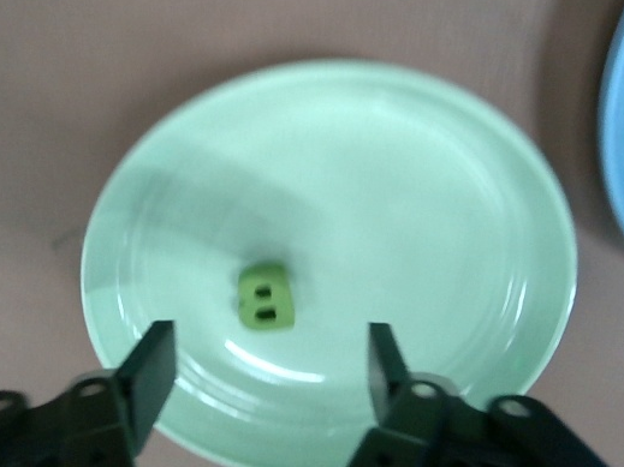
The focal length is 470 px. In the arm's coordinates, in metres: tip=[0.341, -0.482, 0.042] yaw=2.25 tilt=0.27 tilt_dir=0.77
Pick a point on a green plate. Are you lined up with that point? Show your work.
Green plate: at (406, 208)
Spot straight below the gripper: (273, 295)
Offset right in the picture ≈ 0.058 m
Offset up in the picture ≈ 0.037 m
Picture right, in the arm's axes = (cos(yaw), sin(yaw)) = (cos(2.25), sin(2.25)) = (-0.628, 0.778)
Picture up, in the arm's axes = (-sin(yaw), cos(yaw)) = (-0.778, -0.628)
Move = offset right × picture right + offset up × picture up = 0.058 × (-0.628, 0.778) + 0.037 × (-0.778, -0.628) = (-0.065, 0.022) m
New position = tip + move = (0.341, -0.482) + (-0.065, 0.022) = (0.276, -0.460) m
Distance to move = √((-0.065)² + 0.022²) = 0.069 m
Lined up (within 0.02 m)? 0.069 ≥ 0.02, so no
